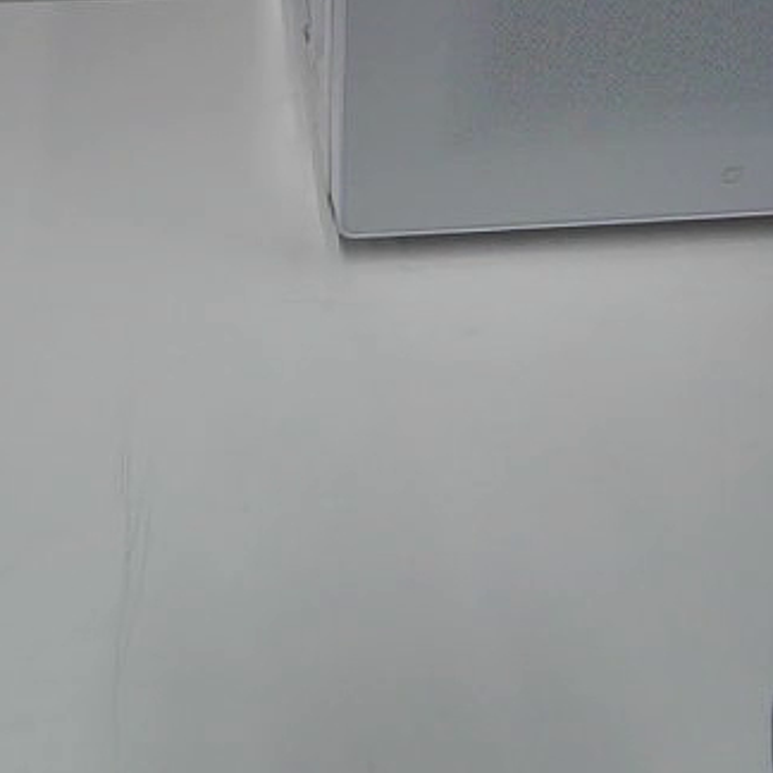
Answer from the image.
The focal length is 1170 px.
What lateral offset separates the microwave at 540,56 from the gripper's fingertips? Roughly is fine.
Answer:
right: 9 centimetres
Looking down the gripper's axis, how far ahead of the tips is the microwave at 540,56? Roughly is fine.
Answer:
about 38 centimetres
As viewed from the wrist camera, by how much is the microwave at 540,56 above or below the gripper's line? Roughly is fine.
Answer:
up: 4 centimetres
